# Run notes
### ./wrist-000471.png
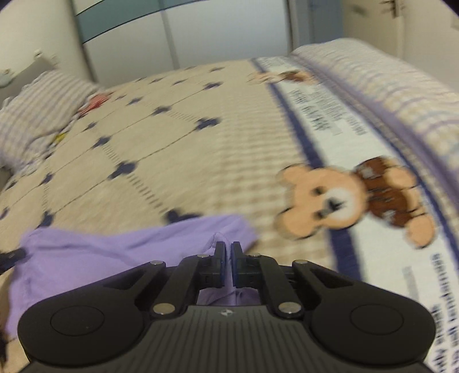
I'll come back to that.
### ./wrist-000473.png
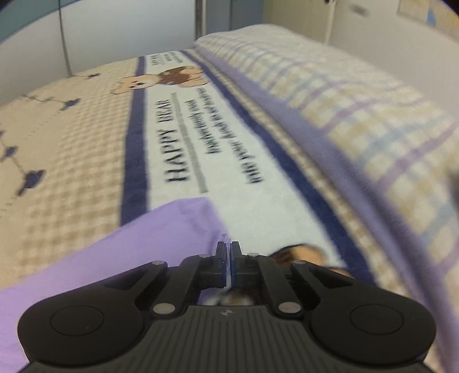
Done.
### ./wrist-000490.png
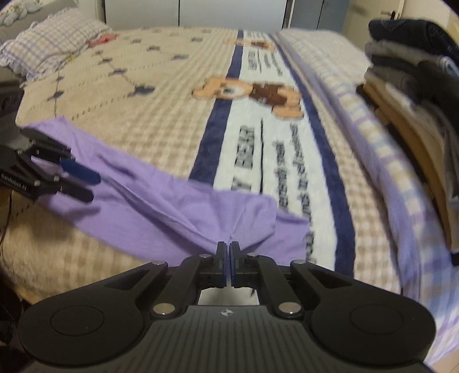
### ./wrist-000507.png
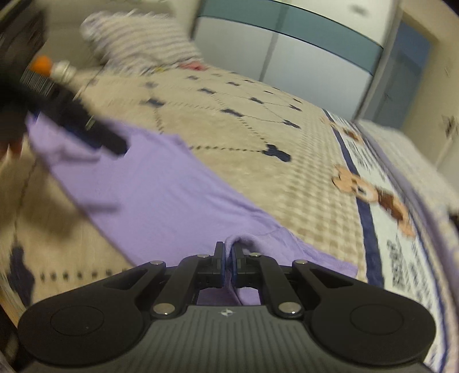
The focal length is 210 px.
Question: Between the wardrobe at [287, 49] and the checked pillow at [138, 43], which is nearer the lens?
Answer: checked pillow

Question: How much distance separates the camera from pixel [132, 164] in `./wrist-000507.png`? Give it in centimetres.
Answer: 25.3

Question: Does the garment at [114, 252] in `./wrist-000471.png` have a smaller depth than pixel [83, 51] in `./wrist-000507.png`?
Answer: Yes.

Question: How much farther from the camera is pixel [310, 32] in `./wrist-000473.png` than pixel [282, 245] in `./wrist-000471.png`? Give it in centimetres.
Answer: 97.5

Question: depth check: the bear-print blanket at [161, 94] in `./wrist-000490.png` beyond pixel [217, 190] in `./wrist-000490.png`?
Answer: Yes.

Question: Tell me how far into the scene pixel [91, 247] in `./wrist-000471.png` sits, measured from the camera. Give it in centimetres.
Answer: 25.5

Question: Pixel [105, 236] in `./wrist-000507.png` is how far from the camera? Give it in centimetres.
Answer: 17.1

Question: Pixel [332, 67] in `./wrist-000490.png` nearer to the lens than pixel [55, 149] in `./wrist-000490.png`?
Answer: No.

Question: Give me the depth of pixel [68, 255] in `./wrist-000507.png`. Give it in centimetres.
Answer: 14.5

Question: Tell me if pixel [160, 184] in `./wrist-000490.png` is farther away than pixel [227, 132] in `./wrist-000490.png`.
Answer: No.

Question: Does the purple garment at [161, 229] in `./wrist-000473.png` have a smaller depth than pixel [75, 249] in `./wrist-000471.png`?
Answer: Yes.

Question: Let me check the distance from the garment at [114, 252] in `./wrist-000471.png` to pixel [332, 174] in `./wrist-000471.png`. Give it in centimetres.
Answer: 32.3

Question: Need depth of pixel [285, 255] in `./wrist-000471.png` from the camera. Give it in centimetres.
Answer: 22.1

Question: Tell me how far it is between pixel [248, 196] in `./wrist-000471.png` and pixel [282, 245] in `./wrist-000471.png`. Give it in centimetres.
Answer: 8.7

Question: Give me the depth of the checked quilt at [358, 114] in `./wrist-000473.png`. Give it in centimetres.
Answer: 21.9

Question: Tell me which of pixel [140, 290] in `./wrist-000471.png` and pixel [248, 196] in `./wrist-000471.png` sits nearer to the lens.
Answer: pixel [140, 290] in `./wrist-000471.png`

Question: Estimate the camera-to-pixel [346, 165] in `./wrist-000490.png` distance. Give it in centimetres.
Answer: 30.6

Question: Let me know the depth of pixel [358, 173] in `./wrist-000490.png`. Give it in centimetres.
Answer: 29.9

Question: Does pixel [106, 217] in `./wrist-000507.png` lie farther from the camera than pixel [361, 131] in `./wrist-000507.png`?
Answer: No.

